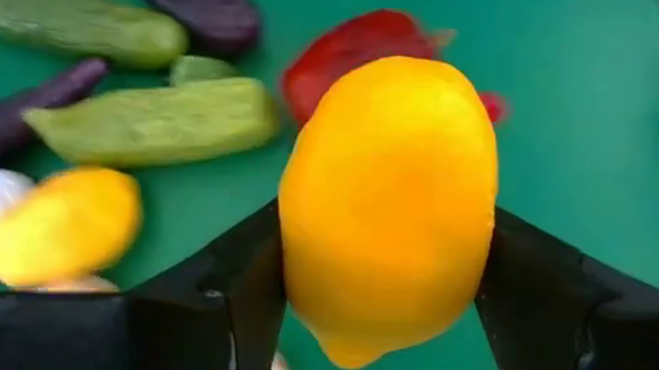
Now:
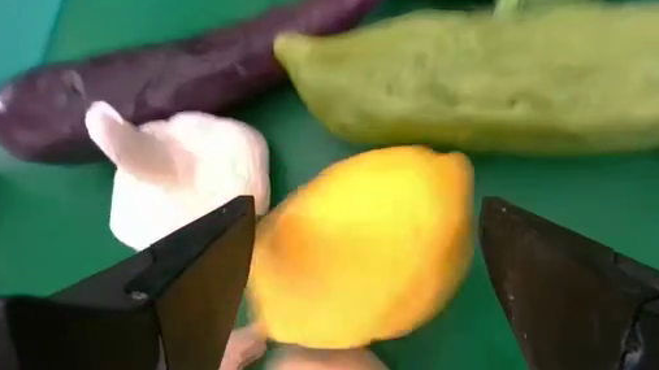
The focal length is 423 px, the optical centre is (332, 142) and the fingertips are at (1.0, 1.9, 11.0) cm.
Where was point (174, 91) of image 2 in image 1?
out of view
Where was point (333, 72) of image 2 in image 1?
[68, 129]
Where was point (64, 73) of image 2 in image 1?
out of view
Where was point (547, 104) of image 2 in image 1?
[190, 134]
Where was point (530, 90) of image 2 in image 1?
[181, 128]
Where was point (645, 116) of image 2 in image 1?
[231, 135]
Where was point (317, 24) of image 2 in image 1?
[55, 100]
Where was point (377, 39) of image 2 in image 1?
[93, 108]
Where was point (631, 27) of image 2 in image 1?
[223, 91]
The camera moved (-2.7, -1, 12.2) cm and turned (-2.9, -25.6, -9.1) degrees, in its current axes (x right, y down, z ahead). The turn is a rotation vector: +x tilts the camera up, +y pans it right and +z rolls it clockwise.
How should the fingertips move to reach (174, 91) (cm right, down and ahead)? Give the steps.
In image 1: out of view, so can't triangulate
Depth ≈ 15.3 cm
Right of the camera = (x - centre x) * depth / focal length = (174 - 332) * 15.3 / 423 = -5.7 cm
Down from the camera = (y - centre y) * depth / focal length = (91 - 142) * 15.3 / 423 = -1.8 cm
Offset = (right, down, depth) - fingertips = (-5.7, -1.8, 15.3) - (1.0, 1.9, 11.0) = (-6.7, -3.7, 4.3) cm
Is that point where the fingertips would close? no
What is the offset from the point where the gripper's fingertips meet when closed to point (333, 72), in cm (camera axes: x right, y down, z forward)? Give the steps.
In image 1: (68, 129)
Lens distortion: too large to triangulate
Depth ≈ 12.9 cm
Right of the camera = (x - centre x) * depth / focal length = (333 - 332) * 12.9 / 423 = 0.0 cm
Down from the camera = (y - centre y) * depth / focal length = (72 - 142) * 12.9 / 423 = -2.1 cm
Offset = (right, down, depth) - fingertips = (0.0, -2.1, 12.9) - (1.0, 1.9, 11.0) = (-1.0, -4.0, 1.9) cm
Is that point where the fingertips would close? no
